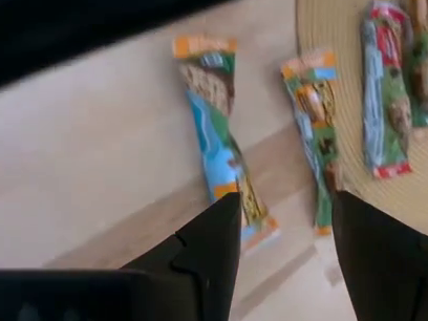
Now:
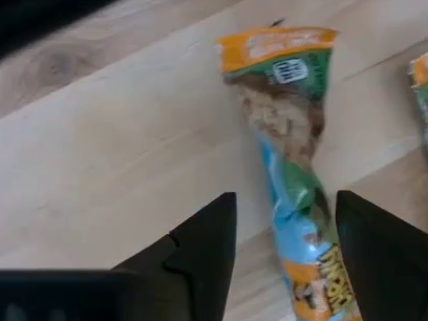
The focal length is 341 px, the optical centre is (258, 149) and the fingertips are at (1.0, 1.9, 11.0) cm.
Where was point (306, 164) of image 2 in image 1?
[226, 113]
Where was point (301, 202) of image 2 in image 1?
[224, 140]
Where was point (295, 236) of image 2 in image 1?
[219, 162]
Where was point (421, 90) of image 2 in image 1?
[288, 82]
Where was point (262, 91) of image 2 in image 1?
[199, 68]
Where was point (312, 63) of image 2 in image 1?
[225, 56]
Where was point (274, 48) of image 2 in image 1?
[204, 46]
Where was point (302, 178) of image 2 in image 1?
[224, 123]
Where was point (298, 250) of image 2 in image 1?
[223, 173]
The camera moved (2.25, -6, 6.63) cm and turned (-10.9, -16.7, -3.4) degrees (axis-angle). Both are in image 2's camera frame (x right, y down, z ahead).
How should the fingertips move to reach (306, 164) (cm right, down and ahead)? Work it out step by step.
Same point in image 1: (226, 113)
Lens distortion: small
Corrected for the turn = (226, 113) rotated by (10.9, 16.7, 3.4) degrees = (332, 45)
Parallax in y = 45 - 164 = -119 px
Pixels from centre = 45 - 149 = -104 px
Depth = (focal length · move down - pixels from centre · move ahead) / parallax = (341 · (-6) - (-104) · 6.63) / (-119) = (-2046 - (-689.52)) / (-119) = -1356.48 / (-119) = 11.4 cm
Right of the camera = (x - centre x) · depth / focal length = (306 - 258) · 11.4 / 341 = 1.6 cm
Down from the camera = (y - centre y) · depth / focal length = (164 - 149) · 11.4 / 341 = 0.5 cm
From the fingertips = (right, down, depth) - fingertips = (1.6, 0.5, 11.4) - (1.0, 1.9, 11.0) = (0.6, -1.4, 0.4) cm
Is that point where the fingertips would close? maybe
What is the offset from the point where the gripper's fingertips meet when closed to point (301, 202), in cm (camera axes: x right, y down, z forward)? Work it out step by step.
Same point in image 1: (224, 140)
Lens distortion: small
Corrected for the turn = (224, 140) rotated by (10.9, 16.7, 3.4) degrees = (328, 74)
Parallax in y = 74 - 202 = -128 px
Pixels from centre = 74 - 149 = -75 px
Depth = (focal length · move down - pixels from centre · move ahead) / parallax = (341 · (-6) - (-75) · 6.63) / (-128) = (-2046 - (-497.25)) / (-128) = -1548.75 / (-128) = 12.1 cm
Right of the camera = (x - centre x) · depth / focal length = (301 - 258) · 12.1 / 341 = 1.5 cm
Down from the camera = (y - centre y) · depth / focal length = (202 - 149) · 12.1 / 341 = 1.9 cm
From the fingertips = (right, down, depth) - fingertips = (1.5, 1.9, 12.1) - (1.0, 1.9, 11.0) = (0.5, 0.0, 1.1) cm
Is that point where the fingertips would close? maybe
